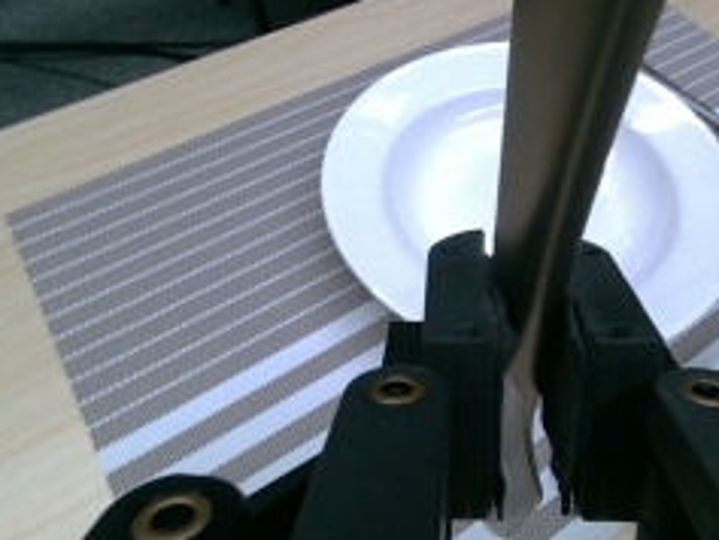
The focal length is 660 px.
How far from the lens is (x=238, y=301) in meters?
0.334

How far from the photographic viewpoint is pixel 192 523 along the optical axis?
0.060m

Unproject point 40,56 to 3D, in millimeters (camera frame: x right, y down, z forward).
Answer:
(-655, -449, 1480)

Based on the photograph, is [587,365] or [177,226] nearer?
[587,365]

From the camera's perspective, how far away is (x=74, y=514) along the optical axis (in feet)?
0.927

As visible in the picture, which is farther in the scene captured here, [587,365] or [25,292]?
[25,292]

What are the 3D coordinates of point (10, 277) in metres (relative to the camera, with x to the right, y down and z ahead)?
(-0.168, 0.003, 0.352)

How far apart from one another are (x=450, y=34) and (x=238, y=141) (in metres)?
0.165

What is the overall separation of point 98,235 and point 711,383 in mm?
343

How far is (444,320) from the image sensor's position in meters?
0.081

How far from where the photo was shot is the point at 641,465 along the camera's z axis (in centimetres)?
7.7

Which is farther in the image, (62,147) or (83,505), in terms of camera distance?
(62,147)

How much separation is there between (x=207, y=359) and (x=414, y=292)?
3.97 inches

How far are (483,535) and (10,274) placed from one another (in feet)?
0.851

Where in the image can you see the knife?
(577,92)

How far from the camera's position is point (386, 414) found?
2.67 inches

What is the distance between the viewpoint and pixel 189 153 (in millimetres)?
393

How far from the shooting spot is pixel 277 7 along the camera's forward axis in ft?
4.991
